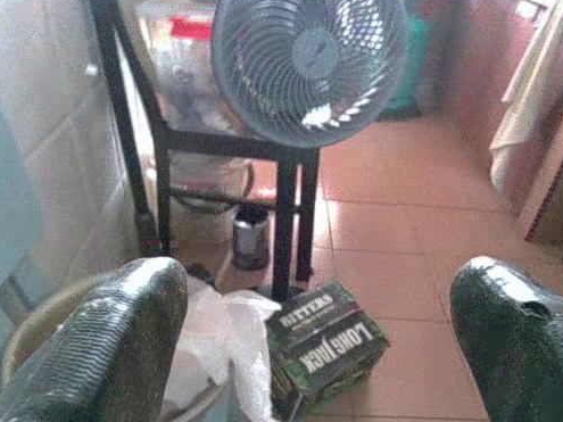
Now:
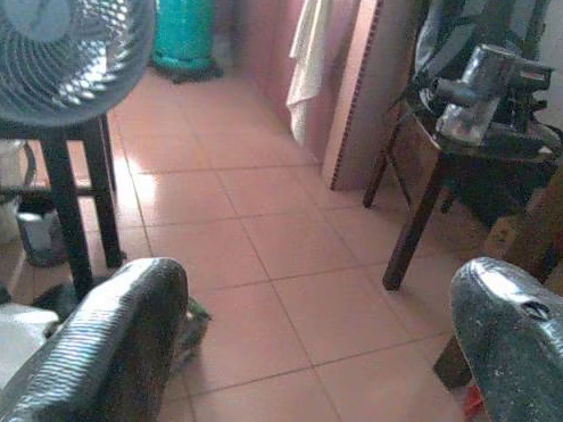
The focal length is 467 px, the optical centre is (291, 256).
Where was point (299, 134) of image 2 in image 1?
[498, 179]
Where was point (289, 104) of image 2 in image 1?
[493, 147]
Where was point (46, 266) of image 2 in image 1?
[246, 269]
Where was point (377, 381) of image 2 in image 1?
out of view
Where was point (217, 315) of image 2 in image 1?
[393, 344]
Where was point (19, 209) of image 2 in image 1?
[236, 217]
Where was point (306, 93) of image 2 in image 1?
[514, 138]
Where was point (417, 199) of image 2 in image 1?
out of view
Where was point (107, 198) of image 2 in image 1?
[309, 218]
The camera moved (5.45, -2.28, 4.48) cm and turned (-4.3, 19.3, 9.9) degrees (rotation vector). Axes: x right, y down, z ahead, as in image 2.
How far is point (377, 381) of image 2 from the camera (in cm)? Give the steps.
In image 1: out of view, so can't triangulate
Estimated depth ≈ 100.3 cm
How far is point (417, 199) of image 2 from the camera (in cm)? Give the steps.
In image 1: out of view, so can't triangulate
Estimated depth ≈ 108.1 cm
